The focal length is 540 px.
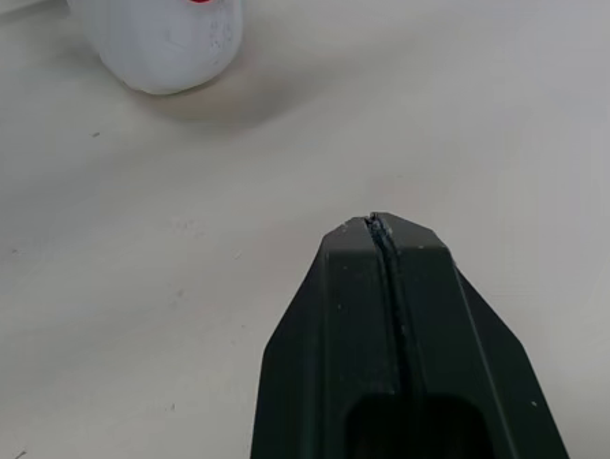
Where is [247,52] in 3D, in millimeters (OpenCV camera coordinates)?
(-22, -67, 200)

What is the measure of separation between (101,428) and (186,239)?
0.049m

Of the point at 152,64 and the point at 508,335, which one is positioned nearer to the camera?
the point at 508,335

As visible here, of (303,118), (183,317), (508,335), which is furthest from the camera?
(303,118)

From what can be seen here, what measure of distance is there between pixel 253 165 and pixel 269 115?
26 millimetres

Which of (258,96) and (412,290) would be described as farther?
(258,96)

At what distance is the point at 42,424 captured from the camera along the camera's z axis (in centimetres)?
11.0

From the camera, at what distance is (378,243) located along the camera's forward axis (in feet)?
0.261

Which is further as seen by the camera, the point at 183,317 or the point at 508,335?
the point at 183,317

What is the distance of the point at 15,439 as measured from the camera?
109 millimetres

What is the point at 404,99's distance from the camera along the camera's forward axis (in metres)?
0.176

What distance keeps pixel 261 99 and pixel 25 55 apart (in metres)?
0.099

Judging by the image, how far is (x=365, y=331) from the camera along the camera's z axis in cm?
6.4

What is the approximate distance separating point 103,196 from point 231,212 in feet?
0.126

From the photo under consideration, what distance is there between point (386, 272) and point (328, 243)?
10 millimetres

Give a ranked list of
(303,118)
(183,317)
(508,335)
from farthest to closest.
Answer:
(303,118) > (183,317) > (508,335)

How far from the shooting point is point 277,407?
0.062 m

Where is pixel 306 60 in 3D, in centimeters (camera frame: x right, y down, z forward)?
(0.0, -6.3, 19.5)

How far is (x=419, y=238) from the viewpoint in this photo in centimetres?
7.9

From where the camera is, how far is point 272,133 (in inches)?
6.65

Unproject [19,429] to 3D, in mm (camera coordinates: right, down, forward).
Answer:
(-57, 40, 110)

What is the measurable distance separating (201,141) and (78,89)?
57mm

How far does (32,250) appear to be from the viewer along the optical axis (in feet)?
0.458
